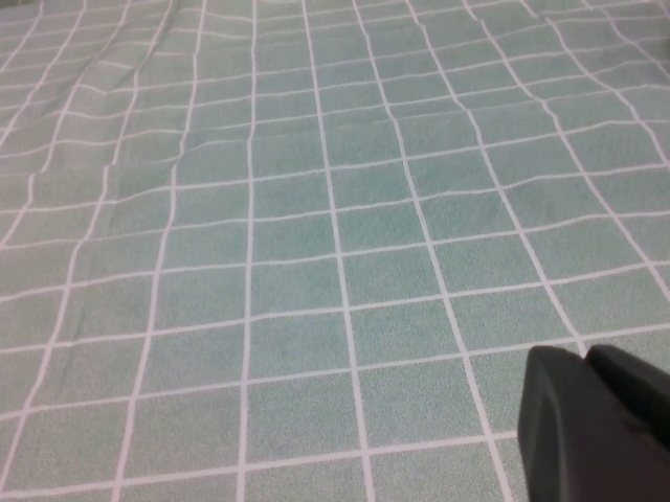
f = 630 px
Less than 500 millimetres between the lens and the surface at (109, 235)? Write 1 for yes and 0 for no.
1

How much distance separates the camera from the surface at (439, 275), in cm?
Roughly 30.8 centimetres from the viewpoint.

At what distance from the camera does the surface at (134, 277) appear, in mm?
I'd say 331 millimetres.

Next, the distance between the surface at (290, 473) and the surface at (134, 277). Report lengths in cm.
approx 14.6 centimetres

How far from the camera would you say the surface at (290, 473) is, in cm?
Its depth is about 23.8 centimetres.

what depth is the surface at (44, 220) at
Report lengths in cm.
That's 37.9 centimetres.

